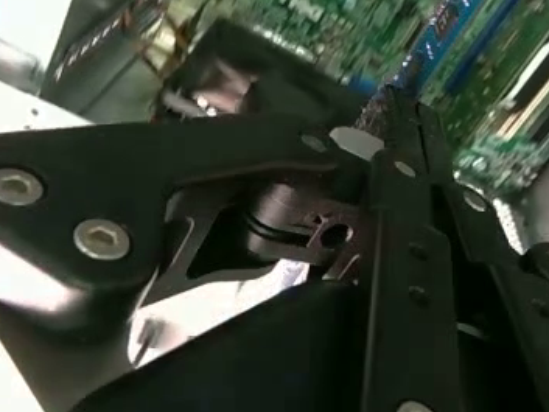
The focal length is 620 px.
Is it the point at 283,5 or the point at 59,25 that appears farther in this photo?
the point at 283,5

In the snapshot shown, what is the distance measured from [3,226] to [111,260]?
0.012 metres

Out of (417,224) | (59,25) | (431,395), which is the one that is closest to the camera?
(431,395)

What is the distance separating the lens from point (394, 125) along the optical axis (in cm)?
14.1

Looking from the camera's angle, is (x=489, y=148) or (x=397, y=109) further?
(x=489, y=148)

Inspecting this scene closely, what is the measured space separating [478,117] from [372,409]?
0.252 meters

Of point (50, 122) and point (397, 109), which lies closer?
point (397, 109)

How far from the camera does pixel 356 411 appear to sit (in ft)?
0.212

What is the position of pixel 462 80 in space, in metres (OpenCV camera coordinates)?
(0.104, -0.070, 0.330)

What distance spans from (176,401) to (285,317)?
19 millimetres

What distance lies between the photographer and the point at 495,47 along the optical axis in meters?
0.306

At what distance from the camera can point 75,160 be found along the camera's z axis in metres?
0.085

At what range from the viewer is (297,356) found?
75 mm

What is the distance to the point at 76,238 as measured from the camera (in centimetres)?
7.5

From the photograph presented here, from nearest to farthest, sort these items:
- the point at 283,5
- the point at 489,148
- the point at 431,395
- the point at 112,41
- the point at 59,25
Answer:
the point at 431,395 < the point at 59,25 < the point at 112,41 < the point at 283,5 < the point at 489,148

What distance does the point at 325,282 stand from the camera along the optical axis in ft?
0.293

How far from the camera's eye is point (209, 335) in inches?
2.93

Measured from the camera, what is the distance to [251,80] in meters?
0.276

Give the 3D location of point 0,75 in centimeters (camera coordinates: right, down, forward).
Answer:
(-9.4, -4.6, 22.5)

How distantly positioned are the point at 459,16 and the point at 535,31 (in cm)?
12.8

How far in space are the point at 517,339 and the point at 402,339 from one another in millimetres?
21

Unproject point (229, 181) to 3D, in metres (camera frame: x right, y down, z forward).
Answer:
(-0.007, -0.004, 0.098)

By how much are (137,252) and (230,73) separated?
8.05 inches
